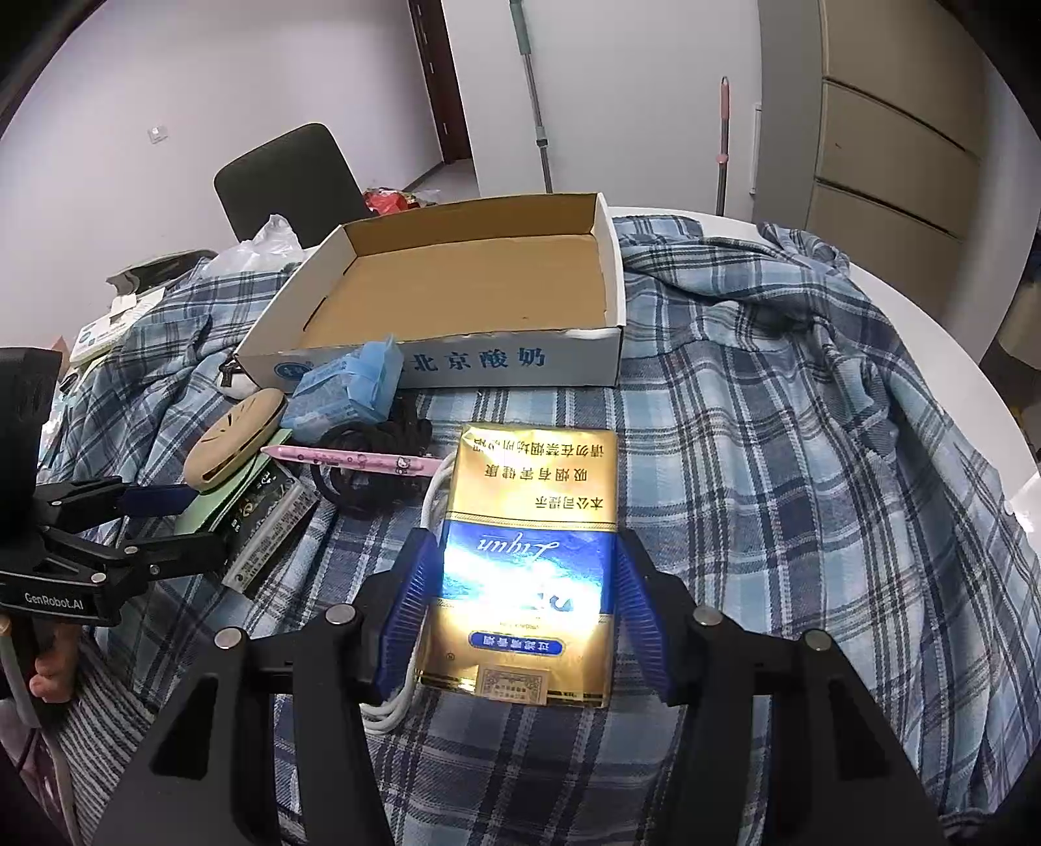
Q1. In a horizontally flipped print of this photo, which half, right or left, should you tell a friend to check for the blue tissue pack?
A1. Right

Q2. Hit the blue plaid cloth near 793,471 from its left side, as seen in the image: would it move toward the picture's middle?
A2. No

